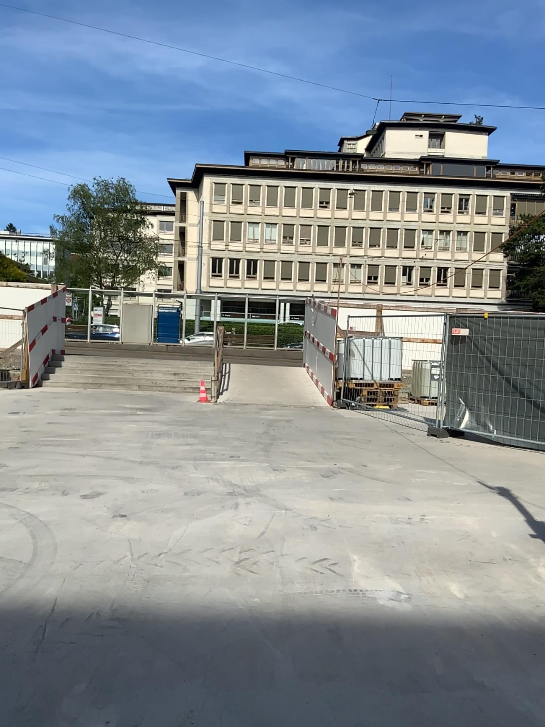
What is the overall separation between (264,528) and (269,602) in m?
1.24

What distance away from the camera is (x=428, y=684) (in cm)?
283

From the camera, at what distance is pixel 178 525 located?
15.7 feet

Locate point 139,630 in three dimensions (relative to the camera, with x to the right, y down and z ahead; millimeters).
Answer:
(-691, 1435, 3160)

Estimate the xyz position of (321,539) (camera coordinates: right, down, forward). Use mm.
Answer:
(378, 1410, 4637)

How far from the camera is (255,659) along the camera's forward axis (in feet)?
9.78

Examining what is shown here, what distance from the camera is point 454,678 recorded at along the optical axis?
2885mm

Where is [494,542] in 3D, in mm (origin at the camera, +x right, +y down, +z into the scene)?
(1745, 1465, 4746)

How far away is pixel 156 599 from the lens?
352cm

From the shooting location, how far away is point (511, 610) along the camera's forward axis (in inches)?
141

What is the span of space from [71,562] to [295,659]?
1745mm

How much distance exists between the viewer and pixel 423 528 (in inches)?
197

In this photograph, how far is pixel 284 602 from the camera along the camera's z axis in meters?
3.58

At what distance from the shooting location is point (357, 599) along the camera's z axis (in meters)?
3.66
